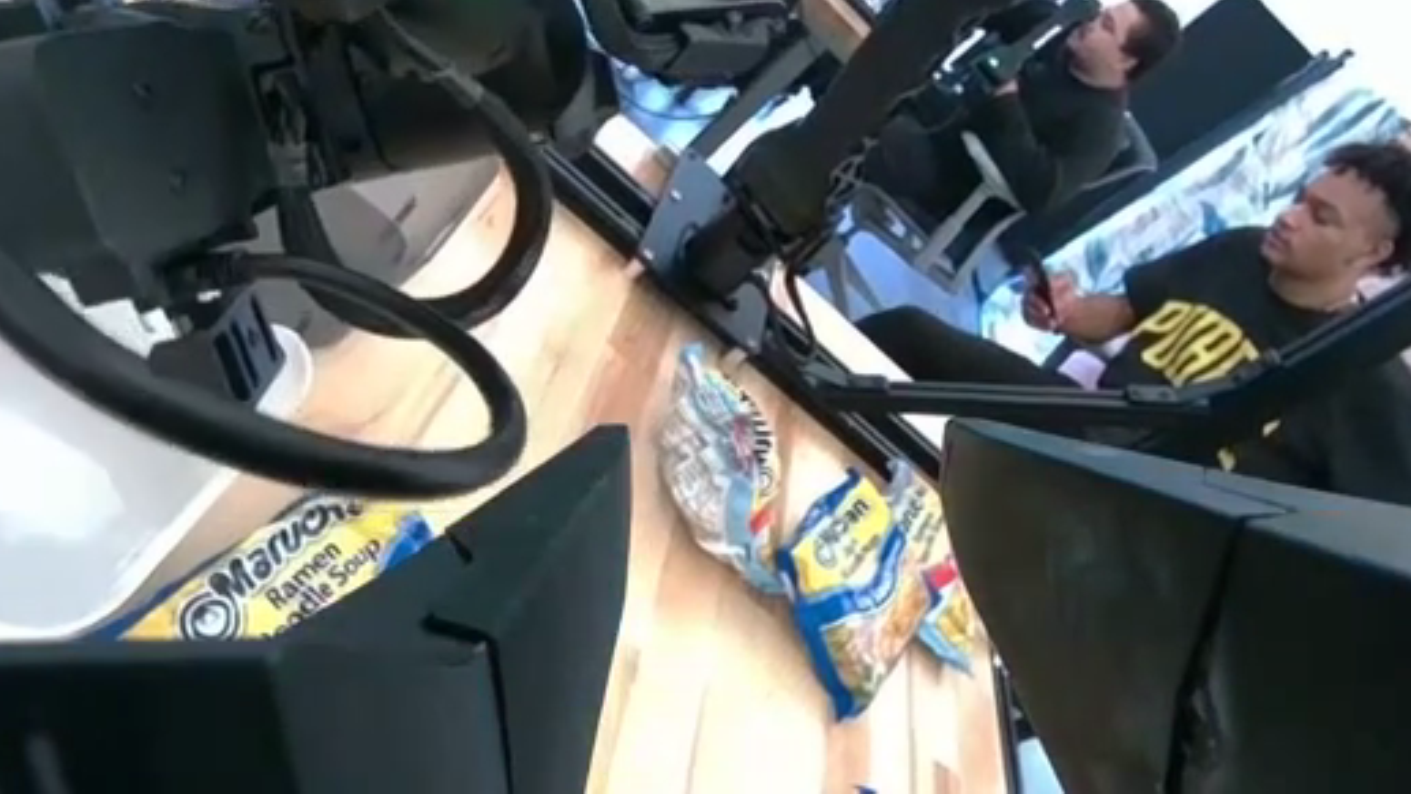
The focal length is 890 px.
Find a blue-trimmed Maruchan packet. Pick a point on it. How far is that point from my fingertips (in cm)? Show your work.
Where the fingertips would meet: pixel (786, 467), depth ~ 11.0 cm
Blue-trimmed Maruchan packet: pixel (850, 571), depth ~ 58.1 cm
Ahead = object depth - fingertip depth = 58.1 - 11.0 = 47.1 cm
Right of the fingertips ~ 8.6 cm
Down from the fingertips ~ 15.1 cm
Total distance = sqrt(ahead**2 + right**2 + down**2) = sqrt(47.1**2 + 8.6**2 + 15.1**2) = 50.2 cm
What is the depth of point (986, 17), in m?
0.47
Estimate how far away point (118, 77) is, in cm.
17.5
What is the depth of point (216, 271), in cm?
20.3
